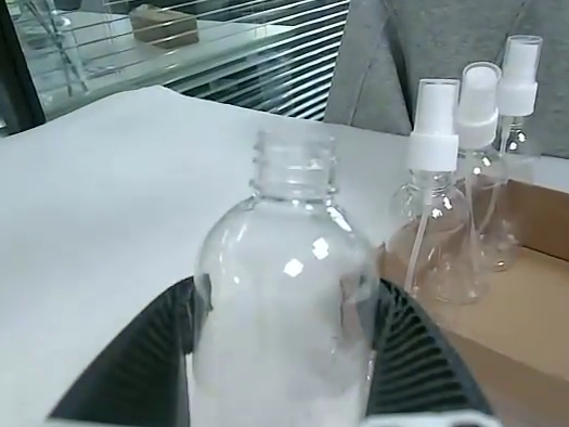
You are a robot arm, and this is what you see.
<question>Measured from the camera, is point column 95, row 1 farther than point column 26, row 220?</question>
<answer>yes</answer>
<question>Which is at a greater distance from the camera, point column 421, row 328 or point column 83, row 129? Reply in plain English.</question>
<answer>point column 83, row 129</answer>
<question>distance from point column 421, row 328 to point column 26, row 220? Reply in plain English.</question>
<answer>468 millimeters</answer>
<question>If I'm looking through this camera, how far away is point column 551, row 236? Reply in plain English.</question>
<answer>About 372 millimeters.</answer>
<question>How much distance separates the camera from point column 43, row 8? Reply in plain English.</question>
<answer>That's 702 millimeters.</answer>
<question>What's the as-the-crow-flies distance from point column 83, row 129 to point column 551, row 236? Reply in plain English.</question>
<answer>My estimate is 577 millimeters.</answer>
